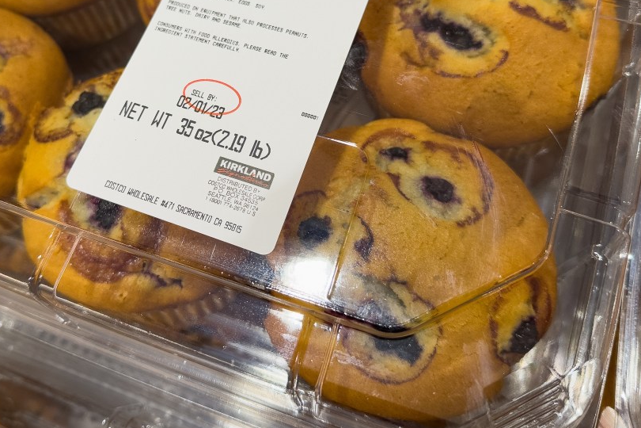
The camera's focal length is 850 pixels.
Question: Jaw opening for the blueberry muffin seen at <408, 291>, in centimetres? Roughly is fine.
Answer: Somewhere near 10 cm.

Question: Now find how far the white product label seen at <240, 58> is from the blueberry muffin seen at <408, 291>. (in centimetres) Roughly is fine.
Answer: ~10 cm

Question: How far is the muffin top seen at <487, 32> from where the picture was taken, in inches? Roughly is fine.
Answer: 12 in, roughly.

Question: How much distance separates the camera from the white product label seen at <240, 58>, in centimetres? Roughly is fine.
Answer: It's about 32 cm away.

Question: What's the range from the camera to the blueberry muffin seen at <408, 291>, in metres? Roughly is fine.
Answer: Roughly 0.28 m.

